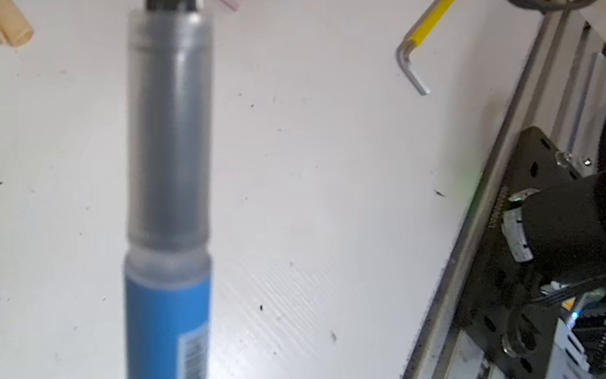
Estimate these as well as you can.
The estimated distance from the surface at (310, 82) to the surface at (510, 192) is 7.1 inches.
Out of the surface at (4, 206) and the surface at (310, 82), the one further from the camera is the surface at (310, 82).
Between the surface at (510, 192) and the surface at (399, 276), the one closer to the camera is the surface at (399, 276).
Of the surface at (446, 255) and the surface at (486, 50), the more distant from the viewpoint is the surface at (486, 50).
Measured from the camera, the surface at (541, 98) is 21.0 inches away.
